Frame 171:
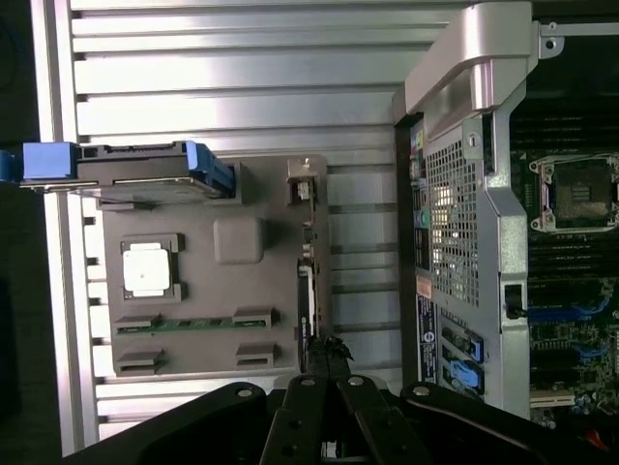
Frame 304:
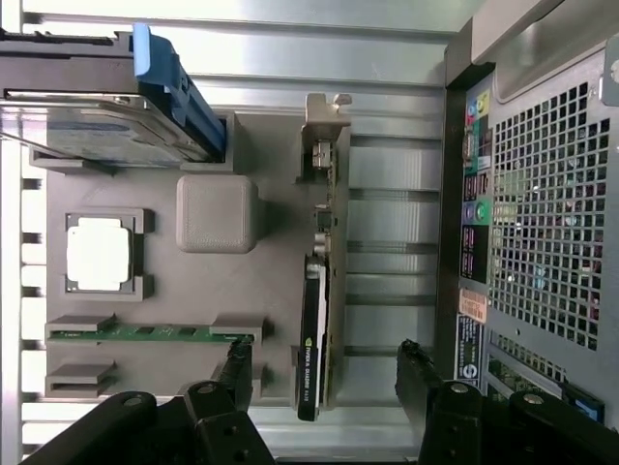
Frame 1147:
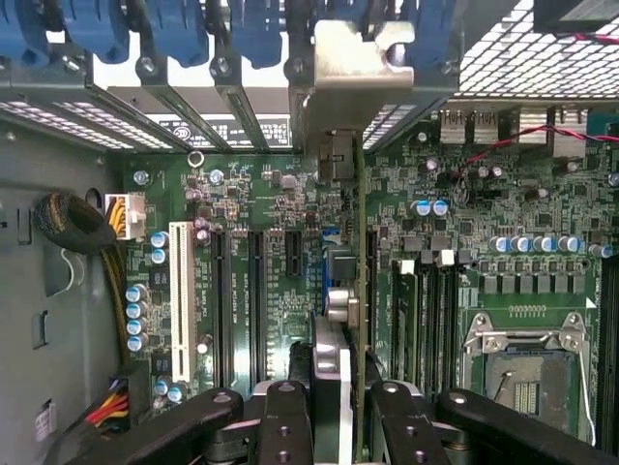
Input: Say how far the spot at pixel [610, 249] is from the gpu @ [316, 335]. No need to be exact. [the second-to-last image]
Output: 14cm
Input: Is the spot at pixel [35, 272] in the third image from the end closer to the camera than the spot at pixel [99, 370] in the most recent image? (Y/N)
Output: N
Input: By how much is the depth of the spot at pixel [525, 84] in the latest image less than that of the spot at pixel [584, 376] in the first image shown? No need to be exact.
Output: 21cm
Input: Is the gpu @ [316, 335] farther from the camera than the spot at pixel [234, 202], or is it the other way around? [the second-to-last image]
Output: the gpu @ [316, 335]
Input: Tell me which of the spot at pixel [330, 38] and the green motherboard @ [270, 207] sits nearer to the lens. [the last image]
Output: the spot at pixel [330, 38]
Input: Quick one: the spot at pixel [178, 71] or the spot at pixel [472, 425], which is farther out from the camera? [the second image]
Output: the spot at pixel [178, 71]
